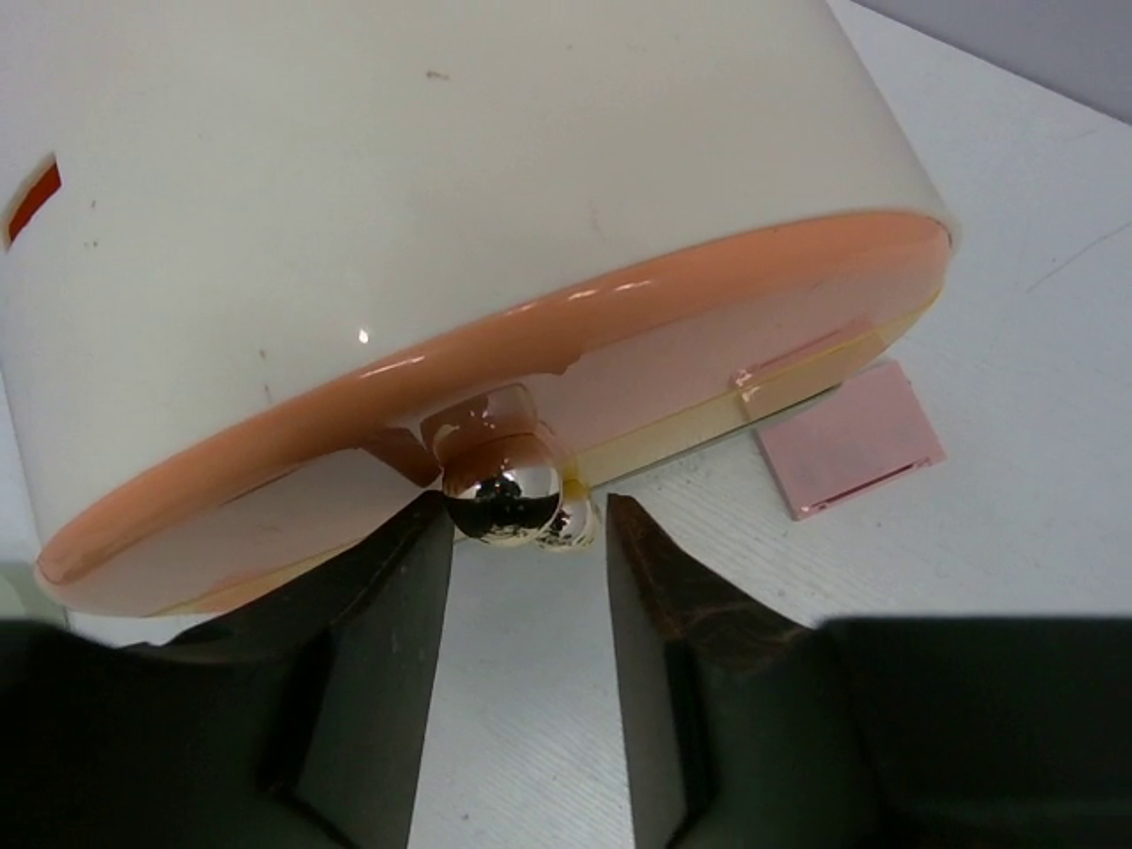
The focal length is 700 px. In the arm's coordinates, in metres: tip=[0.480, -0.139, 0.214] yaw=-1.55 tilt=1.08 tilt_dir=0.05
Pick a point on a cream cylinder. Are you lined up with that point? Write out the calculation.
Cream cylinder: pixel (443, 195)
Going straight down, the gripper lands at: (527, 509)
Offset right in the picture ≈ -0.007 m
Offset up in the picture ≈ 0.041 m
Picture right, in the arm's axes = (cos(yaw), sin(yaw)) = (cos(-1.55), sin(-1.55)) = (0.021, -1.000)
Picture up, in the arm's axes = (-sin(yaw), cos(yaw)) = (1.000, 0.021)
Move = offset right × picture right + offset up × picture up = -0.007 × (0.021, -1.000) + 0.041 × (1.000, 0.021) = (0.041, 0.008) m
New position = tip + move = (0.480, -0.139) + (0.041, 0.008) = (0.521, -0.131) m
Distance to move = √(0.041² + 0.008²) = 0.042 m
Lined up (within 0.02 m)? 0.042 ≥ 0.02, so no
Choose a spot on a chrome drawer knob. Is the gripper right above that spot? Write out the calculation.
Chrome drawer knob: pixel (504, 496)
Going straight down, the gripper lands at: (527, 509)
Offset right in the picture ≈ -0.002 m
Offset up in the picture ≈ 0.001 m
Picture right, in the arm's axes = (cos(yaw), sin(yaw)) = (cos(-1.55), sin(-1.55)) = (0.021, -1.000)
Picture up, in the arm's axes = (-sin(yaw), cos(yaw)) = (1.000, 0.021)
Move = offset right × picture right + offset up × picture up = -0.002 × (0.021, -1.000) + 0.001 × (1.000, 0.021) = (0.001, 0.002) m
New position = tip + move = (0.480, -0.139) + (0.001, 0.002) = (0.481, -0.137) m
Distance to move = √(0.001² + 0.002²) = 0.002 m
Lined up (within 0.02 m)? 0.002 < 0.02, so yes
